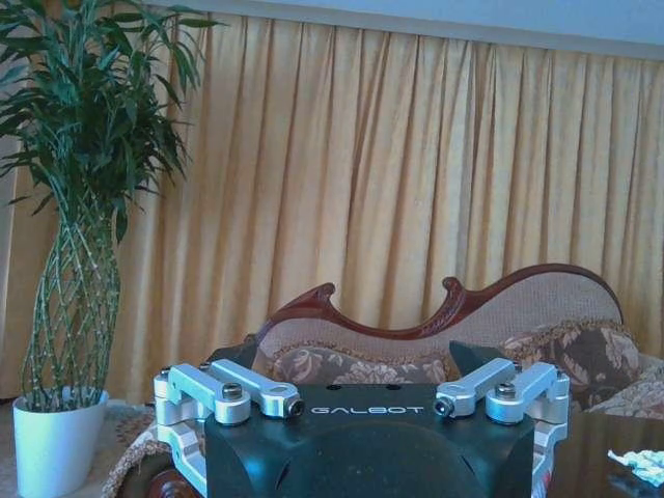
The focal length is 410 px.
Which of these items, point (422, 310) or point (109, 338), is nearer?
point (109, 338)

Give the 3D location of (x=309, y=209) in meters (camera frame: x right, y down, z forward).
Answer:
(-0.140, -0.264, 2.381)

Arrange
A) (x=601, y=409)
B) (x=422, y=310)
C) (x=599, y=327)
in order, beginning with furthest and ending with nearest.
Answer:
(x=422, y=310) > (x=599, y=327) > (x=601, y=409)

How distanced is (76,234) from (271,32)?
1.56 m

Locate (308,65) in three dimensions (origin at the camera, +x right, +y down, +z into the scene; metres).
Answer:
(-0.146, -1.099, 2.371)

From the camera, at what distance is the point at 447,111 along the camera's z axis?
2.38 metres

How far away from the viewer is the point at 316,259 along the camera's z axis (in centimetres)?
238.6

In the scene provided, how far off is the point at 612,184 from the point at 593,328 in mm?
1271

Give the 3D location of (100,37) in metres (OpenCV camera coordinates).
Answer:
(-0.989, -0.918, 1.717)

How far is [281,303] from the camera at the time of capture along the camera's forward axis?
236.7 cm

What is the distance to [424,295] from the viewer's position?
2357mm

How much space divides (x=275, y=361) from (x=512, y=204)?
1.70m

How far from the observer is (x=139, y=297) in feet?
7.54

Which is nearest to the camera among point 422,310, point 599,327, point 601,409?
point 601,409

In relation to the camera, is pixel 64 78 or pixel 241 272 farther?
pixel 241 272

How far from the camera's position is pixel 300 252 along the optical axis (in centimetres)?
238.4

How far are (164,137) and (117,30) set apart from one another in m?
0.47

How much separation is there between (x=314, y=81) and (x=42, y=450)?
2.19 m

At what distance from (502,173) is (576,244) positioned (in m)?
0.61

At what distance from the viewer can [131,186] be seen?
1559 mm

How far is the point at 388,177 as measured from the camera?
7.820 ft

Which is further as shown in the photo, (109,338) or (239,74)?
(239,74)

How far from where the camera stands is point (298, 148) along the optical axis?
237.4 centimetres
